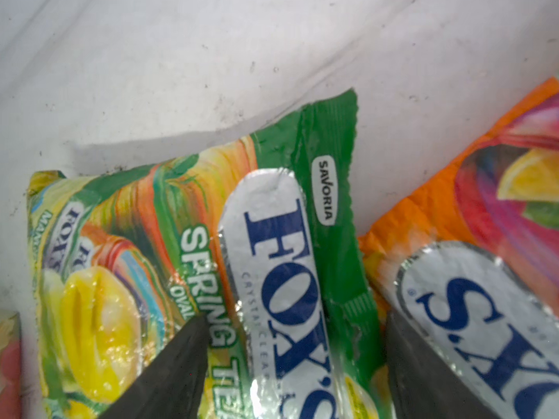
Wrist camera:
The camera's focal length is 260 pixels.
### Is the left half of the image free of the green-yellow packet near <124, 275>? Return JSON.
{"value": "no"}

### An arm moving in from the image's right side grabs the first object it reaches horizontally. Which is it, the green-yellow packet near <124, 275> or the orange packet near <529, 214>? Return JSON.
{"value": "the orange packet"}

